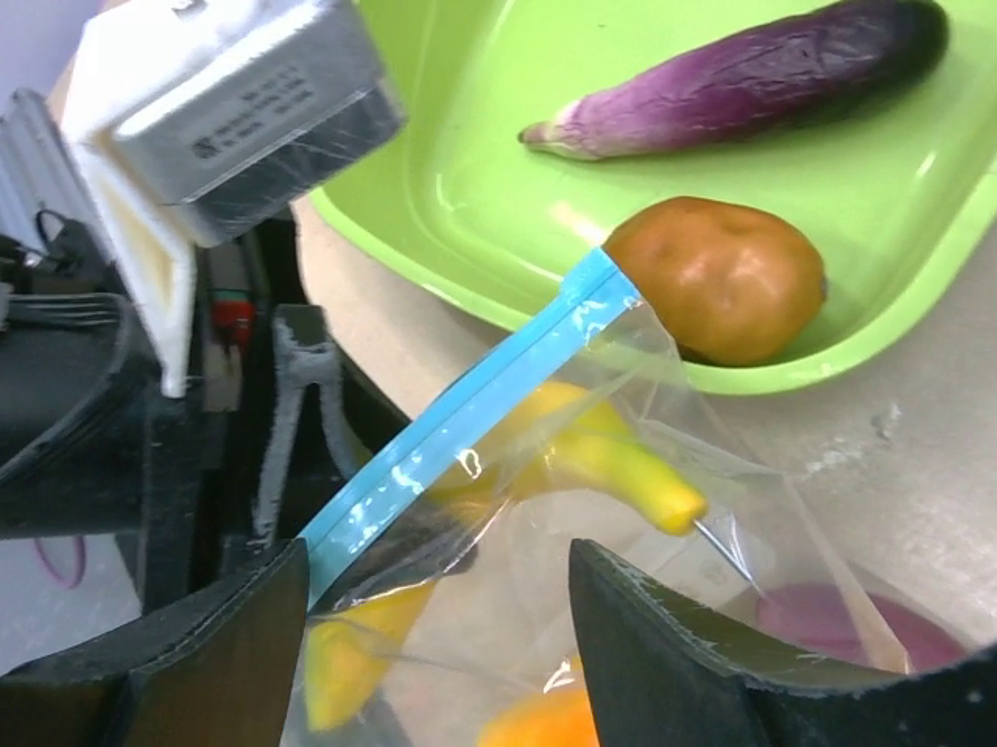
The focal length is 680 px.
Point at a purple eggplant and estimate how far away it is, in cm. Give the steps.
Pixel: (799, 70)
Edges: (721, 39), (751, 137)
Size in the image = √((751 - 721)² + (137 - 39)²) = 102 px
Physical size ≈ 4.0 cm
Distance from the camera = focal length × physical size / size in the image = 680 × 4.0 / 102 = 26.7 cm
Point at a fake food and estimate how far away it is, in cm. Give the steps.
Pixel: (722, 263)
Edges: (672, 199), (784, 346)
Size in the image = √((784 - 672)² + (346 - 199)²) = 185 px
Physical size ≈ 6.8 cm
Distance from the camera = focal length × physical size / size in the image = 680 × 6.8 / 185 = 25.0 cm
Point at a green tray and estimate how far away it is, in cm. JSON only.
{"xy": [477, 213], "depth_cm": 35.8}
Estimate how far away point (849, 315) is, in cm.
25.6
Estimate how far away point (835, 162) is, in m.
0.274
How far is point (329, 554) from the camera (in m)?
0.144
